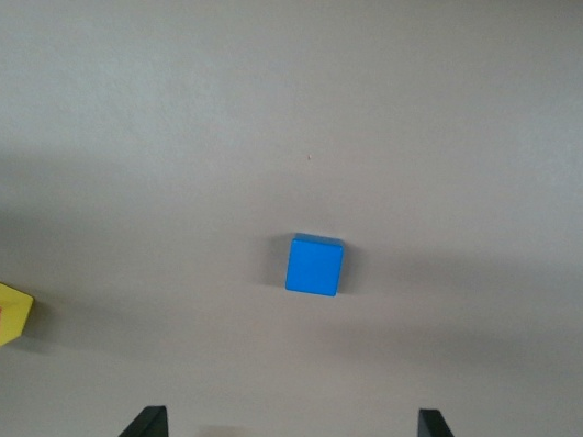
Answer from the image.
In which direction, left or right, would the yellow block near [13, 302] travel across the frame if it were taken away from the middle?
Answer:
left
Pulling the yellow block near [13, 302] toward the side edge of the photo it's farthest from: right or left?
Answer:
right
